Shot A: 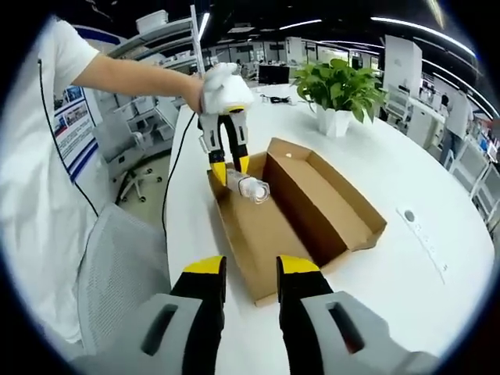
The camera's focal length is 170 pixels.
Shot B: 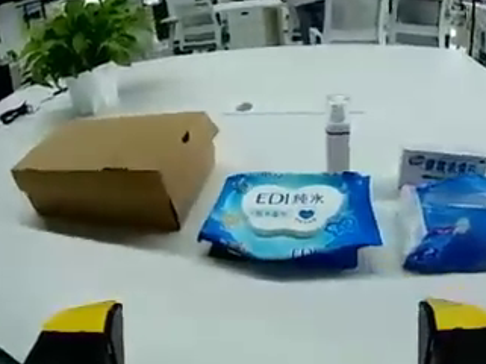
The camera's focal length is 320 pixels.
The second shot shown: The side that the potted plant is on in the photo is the left.
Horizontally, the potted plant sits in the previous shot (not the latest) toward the right.
